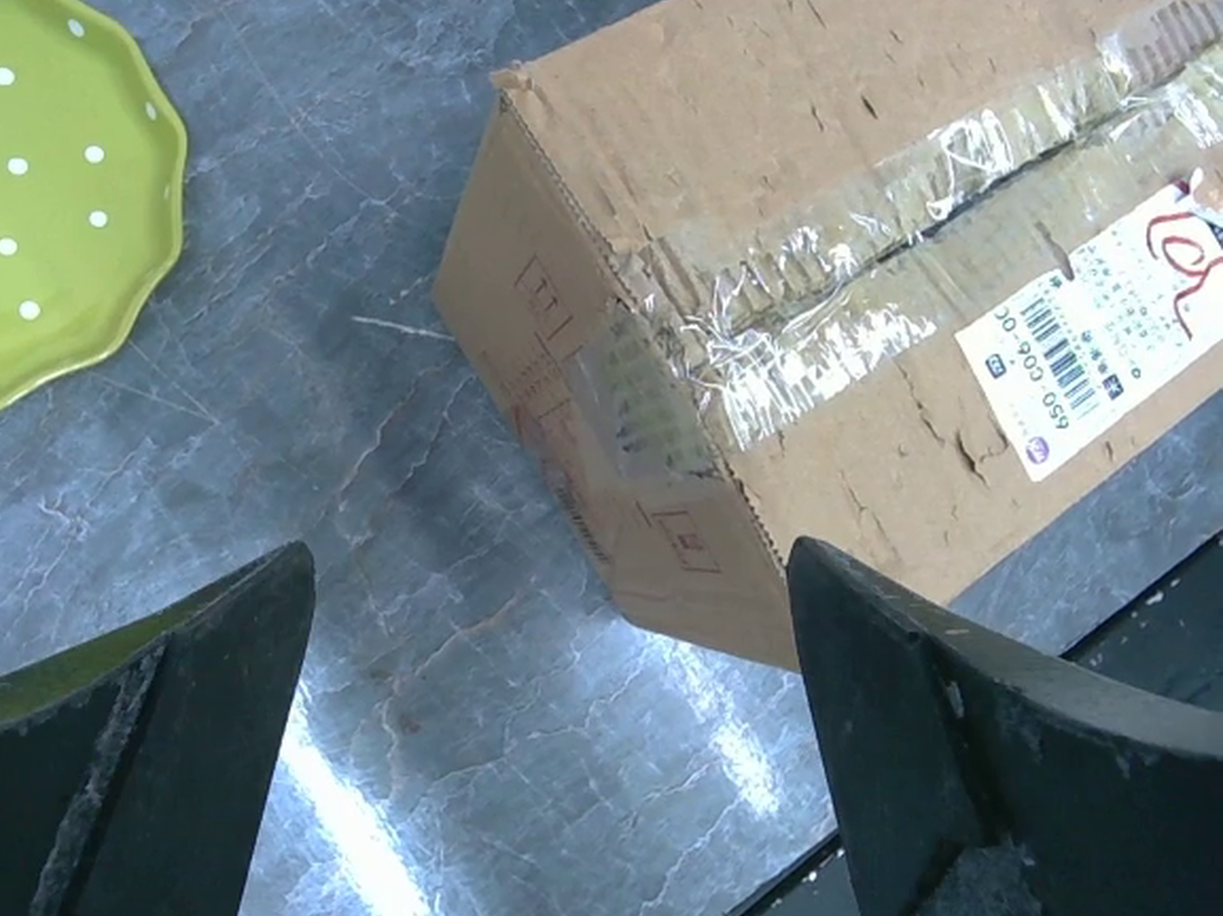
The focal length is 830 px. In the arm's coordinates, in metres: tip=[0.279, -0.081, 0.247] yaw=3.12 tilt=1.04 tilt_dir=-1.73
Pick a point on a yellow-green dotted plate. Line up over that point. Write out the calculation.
Yellow-green dotted plate: at (24, 130)
Spot straight below the gripper: (438, 565)
Gap right in the picture ≈ -0.179 m
Gap up in the picture ≈ 0.184 m
Picture right, in the arm's axes = (cos(yaw), sin(yaw)) = (cos(3.12), sin(3.12)) = (-1.000, 0.022)
Picture up, in the arm's axes = (-sin(yaw), cos(yaw)) = (-0.022, -1.000)
Move = gap right × picture right + gap up × picture up = -0.179 × (-1.000, 0.022) + 0.184 × (-0.022, -1.000) = (0.175, -0.188) m
Target = tip + move = (0.279, -0.081) + (0.175, -0.188) = (0.454, -0.269) m
Distance to move = √(0.175² + (-0.188)²) = 0.257 m
Already lined up (within 0.02 m)? 0.257 ≥ 0.02, so no
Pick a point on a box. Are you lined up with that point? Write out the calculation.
Box: at (764, 215)
Spot straight below the gripper: (438, 565)
Gap right in the picture ≈ 0.072 m
Gap up in the picture ≈ 0.093 m
Picture right, in the arm's axes = (cos(yaw), sin(yaw)) = (cos(3.12), sin(3.12)) = (-1.000, 0.022)
Picture up, in the arm's axes = (-sin(yaw), cos(yaw)) = (-0.022, -1.000)
Move = gap right × picture right + gap up × picture up = 0.072 × (-1.000, 0.022) + 0.093 × (-0.022, -1.000) = (-0.074, -0.091) m
Target = tip + move = (0.279, -0.081) + (-0.074, -0.091) = (0.205, -0.172) m
Distance to move = √((-0.074)² + (-0.091)²) = 0.117 m
Lined up (within 0.02 m)? 0.117 ≥ 0.02, so no
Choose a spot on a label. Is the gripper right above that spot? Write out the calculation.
Label: at (1103, 329)
Spot straight below the gripper: (438, 565)
Gap right in the picture ≈ 0.188 m
Gap up in the picture ≈ 0.069 m
Picture right, in the arm's axes = (cos(yaw), sin(yaw)) = (cos(3.12), sin(3.12)) = (-1.000, 0.022)
Picture up, in the arm's axes = (-sin(yaw), cos(yaw)) = (-0.022, -1.000)
Move = gap right × picture right + gap up × picture up = 0.188 × (-1.000, 0.022) + 0.069 × (-0.022, -1.000) = (-0.190, -0.065) m
Target = tip + move = (0.279, -0.081) + (-0.190, -0.065) = (0.089, -0.146) m
Distance to move = √((-0.190)² + (-0.065)²) = 0.201 m
Lined up (within 0.02 m)? 0.201 ≥ 0.02, so no
